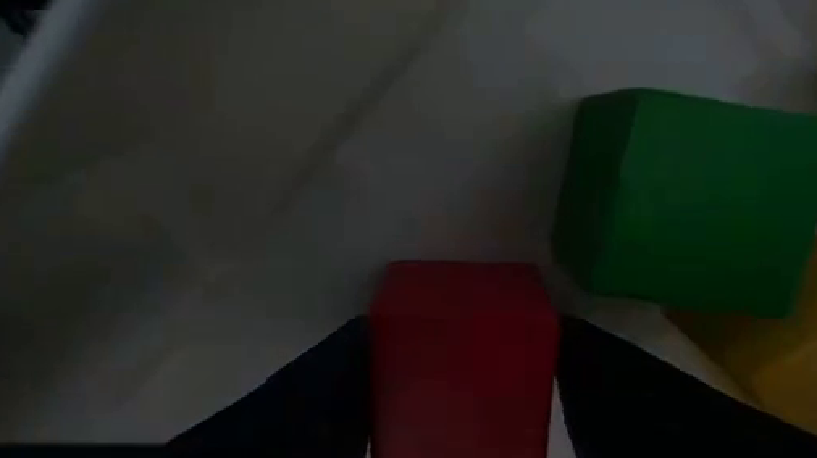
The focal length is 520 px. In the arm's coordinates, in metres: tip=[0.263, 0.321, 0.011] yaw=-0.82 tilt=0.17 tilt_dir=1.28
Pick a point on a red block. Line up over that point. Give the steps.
Red block: at (462, 323)
Spot straight below the gripper: (473, 344)
Error right in the picture ≈ -0.003 m
Error up in the picture ≈ 0.013 m
Picture right, in the arm's axes = (cos(yaw), sin(yaw)) = (cos(-0.82), sin(-0.82)) = (0.682, -0.731)
Picture up, in the arm's axes = (-sin(yaw), cos(yaw)) = (0.731, 0.682)
Move = error right × picture right + error up × picture up = -0.003 × (0.682, -0.731) + 0.013 × (0.731, 0.682) = (0.007, 0.011) m
Goal = tip + move = (0.263, 0.321) + (0.007, 0.011) = (0.270, 0.332) m
Length of the move = √(0.007² + 0.011²) = 0.013 m
Lined up already (within 0.02 m)? 0.013 < 0.02, so yes
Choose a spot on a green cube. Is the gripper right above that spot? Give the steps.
Green cube: at (703, 176)
Spot straight below the gripper: (473, 344)
Error right in the picture ≈ 0.030 m
Error up in the picture ≈ 0.036 m
Picture right, in the arm's axes = (cos(yaw), sin(yaw)) = (cos(-0.82), sin(-0.82)) = (0.682, -0.731)
Picture up, in the arm's axes = (-sin(yaw), cos(yaw)) = (0.731, 0.682)
Move = error right × picture right + error up × picture up = 0.030 × (0.682, -0.731) + 0.036 × (0.731, 0.682) = (0.047, 0.003) m
Goal = tip + move = (0.263, 0.321) + (0.047, 0.003) = (0.310, 0.324) m
Length of the move = √(0.047² + 0.003²) = 0.047 m
Lined up (within 0.02 m)? 0.047 ≥ 0.02, so no
